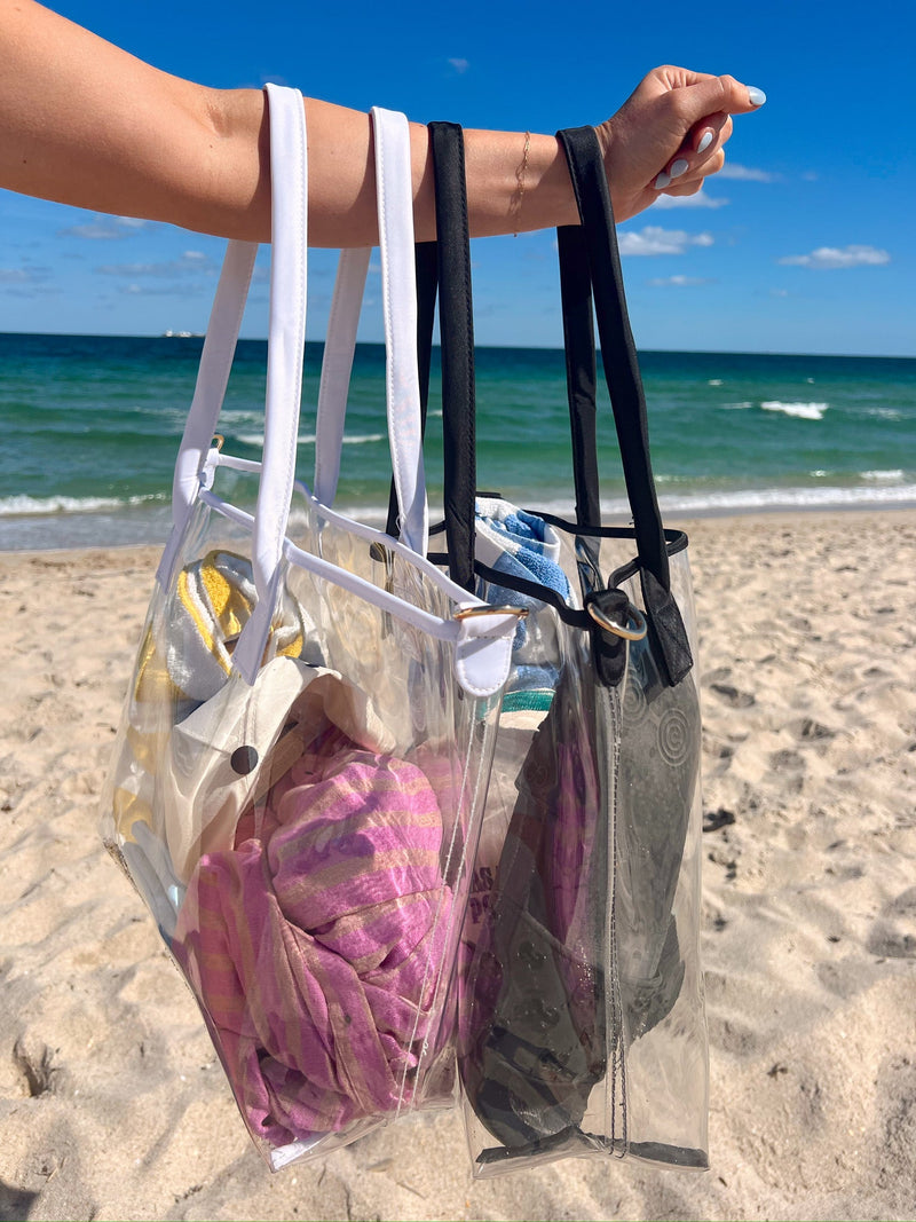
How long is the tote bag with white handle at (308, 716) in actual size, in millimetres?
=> 626 mm
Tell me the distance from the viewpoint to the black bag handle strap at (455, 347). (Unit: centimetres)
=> 67.9 cm
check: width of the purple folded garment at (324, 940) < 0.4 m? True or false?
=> true
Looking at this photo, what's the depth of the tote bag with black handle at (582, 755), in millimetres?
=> 716 mm
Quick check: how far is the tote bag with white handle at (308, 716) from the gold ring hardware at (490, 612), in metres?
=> 0.184 m
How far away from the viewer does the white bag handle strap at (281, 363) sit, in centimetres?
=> 69.1 cm
